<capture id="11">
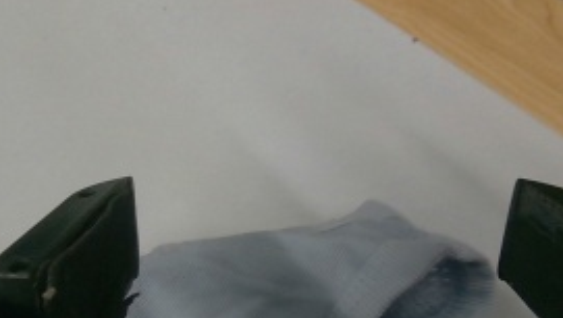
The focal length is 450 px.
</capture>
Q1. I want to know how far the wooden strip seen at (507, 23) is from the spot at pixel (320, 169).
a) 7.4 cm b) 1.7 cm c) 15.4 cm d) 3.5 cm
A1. c

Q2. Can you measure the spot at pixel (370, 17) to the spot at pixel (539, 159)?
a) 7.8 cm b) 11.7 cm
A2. b

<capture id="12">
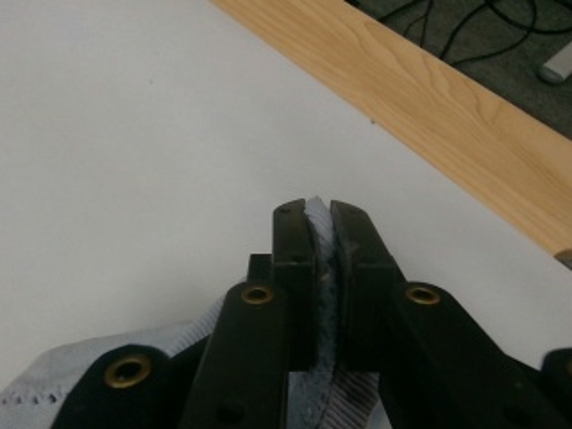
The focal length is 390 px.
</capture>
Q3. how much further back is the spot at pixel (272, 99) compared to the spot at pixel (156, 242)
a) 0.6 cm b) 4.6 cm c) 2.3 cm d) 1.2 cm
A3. b

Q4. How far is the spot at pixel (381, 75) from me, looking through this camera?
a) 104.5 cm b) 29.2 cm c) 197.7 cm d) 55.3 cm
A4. b

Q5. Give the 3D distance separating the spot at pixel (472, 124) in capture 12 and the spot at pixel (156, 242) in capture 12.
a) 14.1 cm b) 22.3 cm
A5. b

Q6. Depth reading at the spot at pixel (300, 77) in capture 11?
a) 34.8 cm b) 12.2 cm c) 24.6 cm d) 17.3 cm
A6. c

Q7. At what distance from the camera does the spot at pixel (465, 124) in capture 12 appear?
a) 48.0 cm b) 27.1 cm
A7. b

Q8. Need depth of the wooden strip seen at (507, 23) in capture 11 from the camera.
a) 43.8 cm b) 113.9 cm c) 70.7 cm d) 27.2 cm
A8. d

